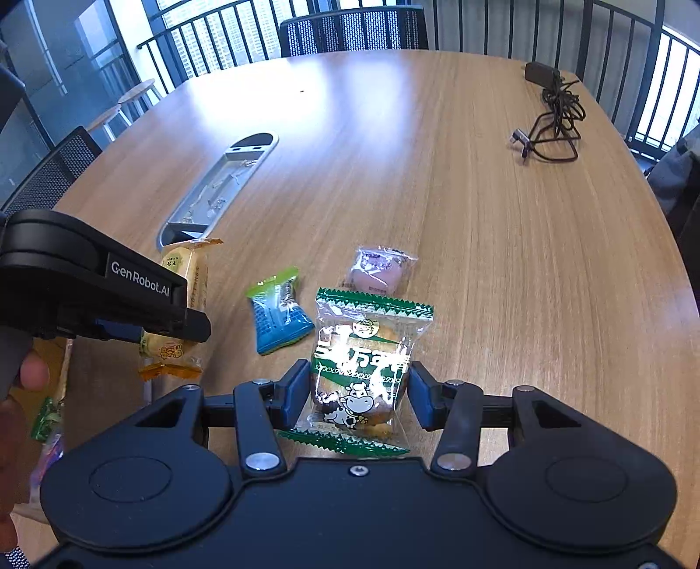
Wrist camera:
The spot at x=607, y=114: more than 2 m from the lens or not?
No
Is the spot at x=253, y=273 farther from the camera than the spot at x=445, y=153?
No
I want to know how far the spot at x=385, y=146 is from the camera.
0.386 m
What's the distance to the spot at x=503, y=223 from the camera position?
0.290 m
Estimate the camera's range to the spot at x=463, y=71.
0.534 m
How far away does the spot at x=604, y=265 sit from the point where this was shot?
0.248 m
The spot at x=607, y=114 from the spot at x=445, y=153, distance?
1.543 m
